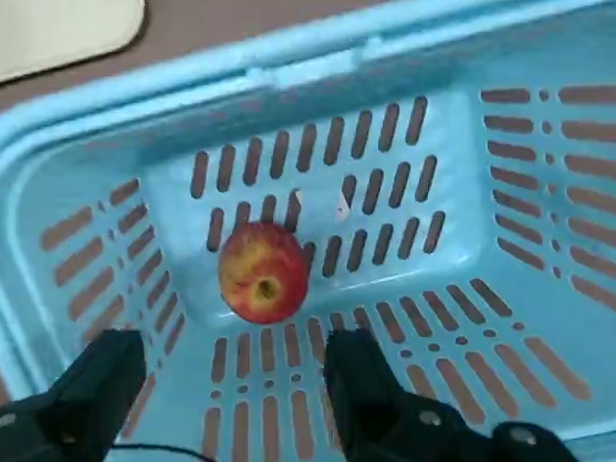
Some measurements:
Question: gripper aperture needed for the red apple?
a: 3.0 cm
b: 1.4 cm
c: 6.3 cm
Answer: c

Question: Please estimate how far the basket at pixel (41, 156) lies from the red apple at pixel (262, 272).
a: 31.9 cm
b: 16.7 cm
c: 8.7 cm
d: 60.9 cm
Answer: b

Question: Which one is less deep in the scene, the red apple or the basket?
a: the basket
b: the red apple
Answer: a

